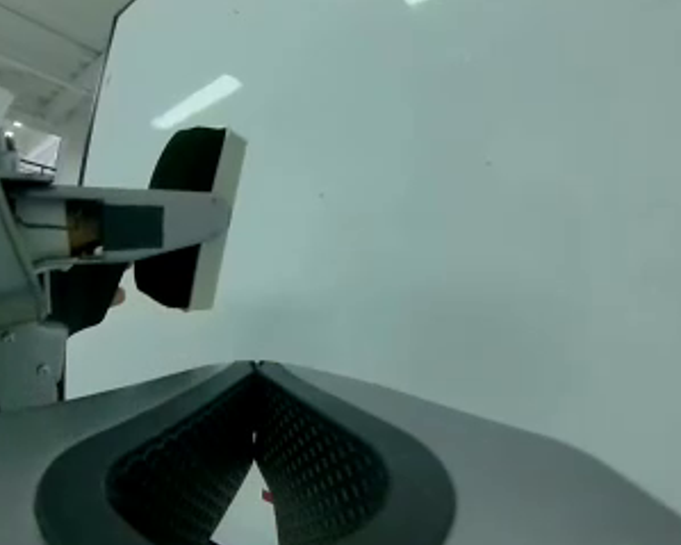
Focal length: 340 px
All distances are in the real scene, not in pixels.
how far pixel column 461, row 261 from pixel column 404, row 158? 7.7 centimeters
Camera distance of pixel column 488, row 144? About 20.3 centimeters from the camera.
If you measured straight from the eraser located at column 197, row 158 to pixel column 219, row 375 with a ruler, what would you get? Around 13.8 centimeters.
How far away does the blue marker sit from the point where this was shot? I can't spot any blue marker.
